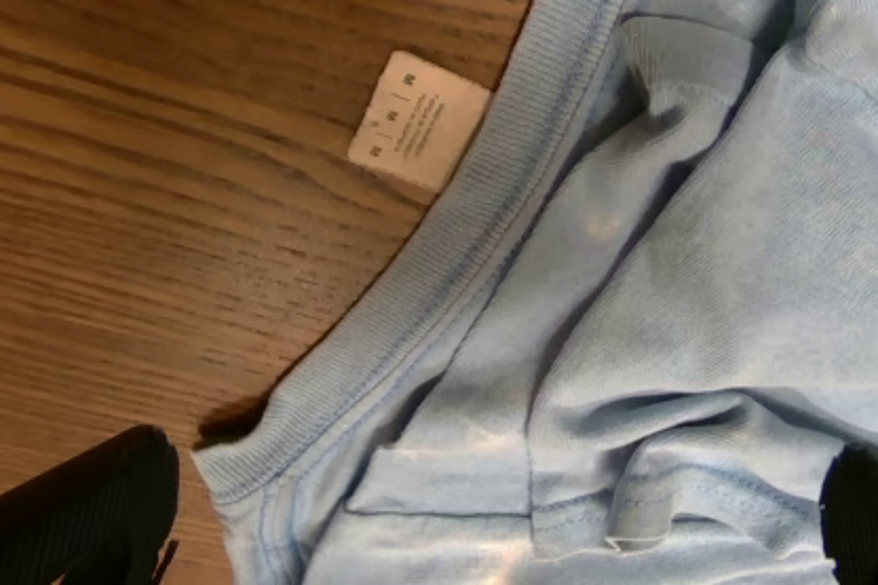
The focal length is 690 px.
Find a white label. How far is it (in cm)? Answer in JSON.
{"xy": [425, 112], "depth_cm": 14.7}
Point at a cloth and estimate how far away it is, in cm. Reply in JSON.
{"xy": [809, 262], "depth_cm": 14.8}
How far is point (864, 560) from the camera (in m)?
0.086
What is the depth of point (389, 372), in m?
0.175
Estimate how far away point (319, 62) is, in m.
0.141
